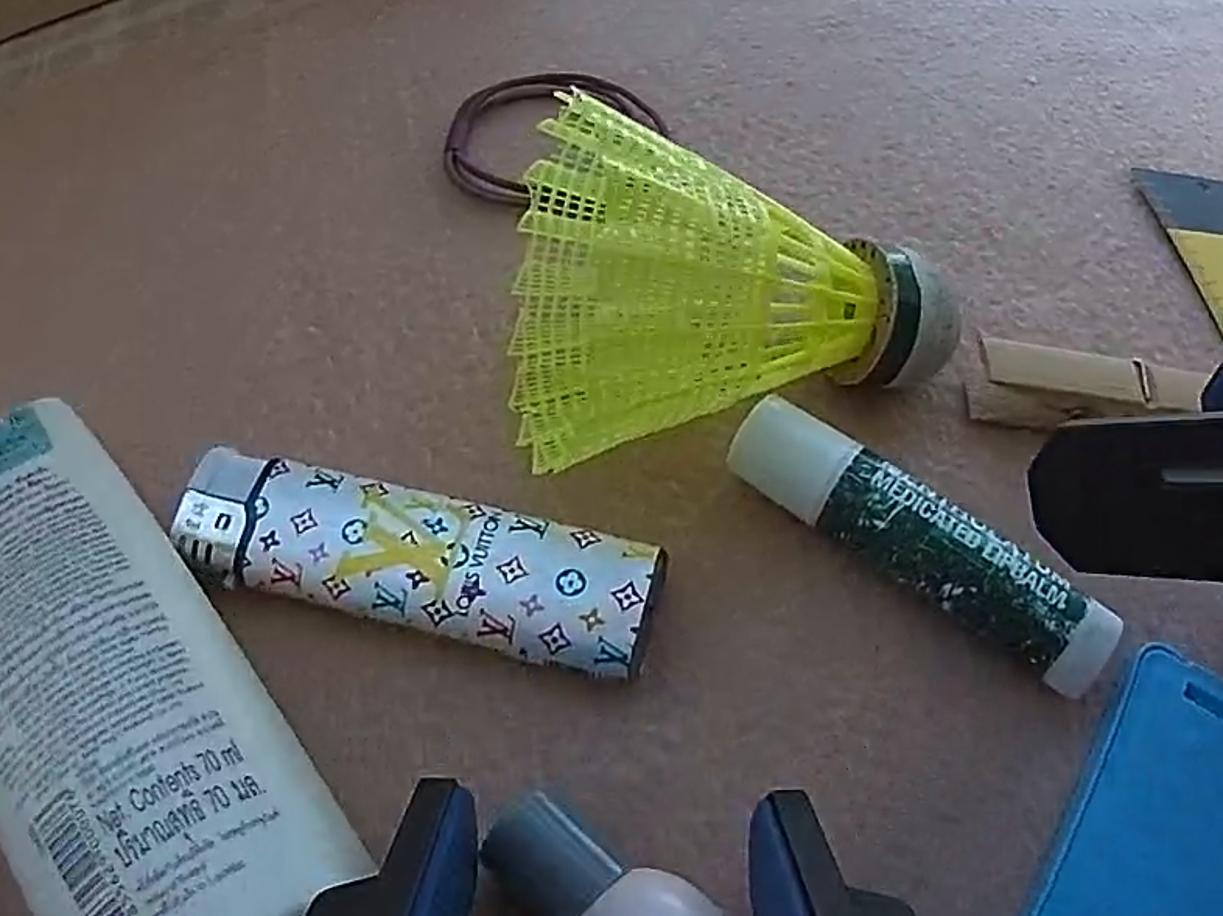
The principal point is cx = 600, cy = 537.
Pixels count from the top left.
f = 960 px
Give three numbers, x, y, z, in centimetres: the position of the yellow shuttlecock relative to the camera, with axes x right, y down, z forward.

(0.8, -3.7, 12.9)

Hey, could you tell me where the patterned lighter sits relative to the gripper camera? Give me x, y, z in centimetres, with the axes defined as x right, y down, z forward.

(-0.9, 0.5, 14.3)

